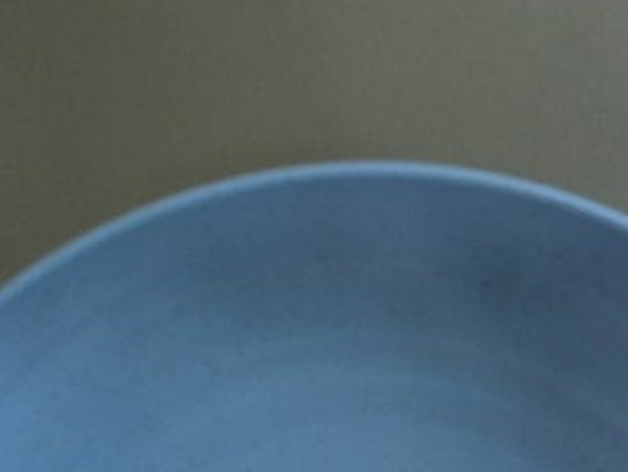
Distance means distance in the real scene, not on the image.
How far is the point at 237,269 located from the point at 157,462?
0.04m

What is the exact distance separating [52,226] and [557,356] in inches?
4.47

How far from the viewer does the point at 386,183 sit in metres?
0.18

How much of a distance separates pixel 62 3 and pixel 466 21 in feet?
0.31

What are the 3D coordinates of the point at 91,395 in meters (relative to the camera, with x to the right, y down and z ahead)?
(-0.044, 0.032, 0.192)

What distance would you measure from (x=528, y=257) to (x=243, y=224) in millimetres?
56

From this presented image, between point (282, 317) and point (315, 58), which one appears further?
point (315, 58)

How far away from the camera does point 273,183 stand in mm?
182

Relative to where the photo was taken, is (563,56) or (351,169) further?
(563,56)

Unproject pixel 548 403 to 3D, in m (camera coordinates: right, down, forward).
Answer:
(0.048, 0.034, 0.193)

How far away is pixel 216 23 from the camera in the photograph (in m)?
0.22

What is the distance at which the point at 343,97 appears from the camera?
0.21 m

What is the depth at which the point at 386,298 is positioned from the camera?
0.19 m

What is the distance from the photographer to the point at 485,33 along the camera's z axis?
21.6 cm

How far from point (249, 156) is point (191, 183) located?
14mm

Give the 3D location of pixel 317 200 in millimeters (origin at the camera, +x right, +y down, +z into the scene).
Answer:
(1, -7, 184)

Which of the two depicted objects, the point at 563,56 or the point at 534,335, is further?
the point at 563,56

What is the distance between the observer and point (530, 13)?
0.22 metres

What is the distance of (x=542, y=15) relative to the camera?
0.21 m

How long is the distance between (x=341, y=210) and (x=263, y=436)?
0.166 ft

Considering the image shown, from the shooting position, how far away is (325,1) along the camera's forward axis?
22.0 centimetres
